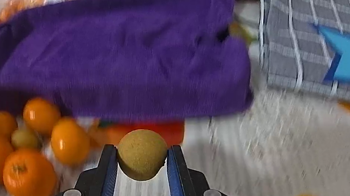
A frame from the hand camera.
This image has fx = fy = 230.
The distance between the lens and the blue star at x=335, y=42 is 20 centimeters.
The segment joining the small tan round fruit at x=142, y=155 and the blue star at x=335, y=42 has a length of 26 centimeters.
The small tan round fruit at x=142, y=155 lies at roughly 11 centimeters from the camera.
